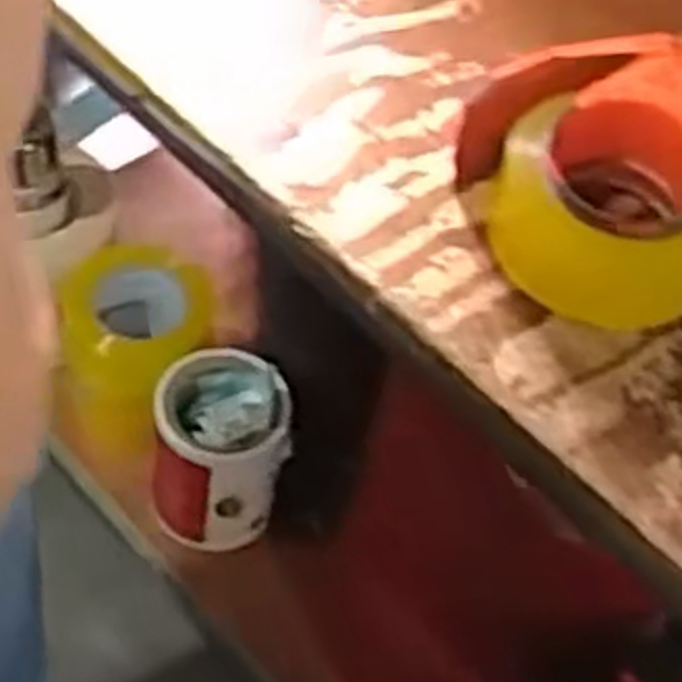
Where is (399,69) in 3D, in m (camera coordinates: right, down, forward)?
(0.031, -0.149, 0.751)

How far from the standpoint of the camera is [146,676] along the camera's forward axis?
1.18 m

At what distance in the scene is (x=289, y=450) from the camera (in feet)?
3.58

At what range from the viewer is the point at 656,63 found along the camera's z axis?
27.39 inches

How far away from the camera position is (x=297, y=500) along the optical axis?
1099mm

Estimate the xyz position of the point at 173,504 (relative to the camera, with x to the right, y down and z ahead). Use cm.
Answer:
(-14.0, 13.7, 112.3)

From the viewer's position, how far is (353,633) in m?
1.06

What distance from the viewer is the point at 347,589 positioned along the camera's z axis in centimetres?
107.1

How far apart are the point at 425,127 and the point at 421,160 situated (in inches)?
1.15

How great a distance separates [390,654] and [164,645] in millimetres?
243

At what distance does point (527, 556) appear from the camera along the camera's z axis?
2.714 ft

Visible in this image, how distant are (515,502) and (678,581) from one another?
23.4 centimetres

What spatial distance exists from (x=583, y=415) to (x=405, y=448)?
1.091 ft

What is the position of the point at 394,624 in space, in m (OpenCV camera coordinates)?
(0.040, 0.213, 1.021)

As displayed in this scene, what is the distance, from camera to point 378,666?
1.05 metres

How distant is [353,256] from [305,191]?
0.05m

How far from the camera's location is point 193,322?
111.0cm
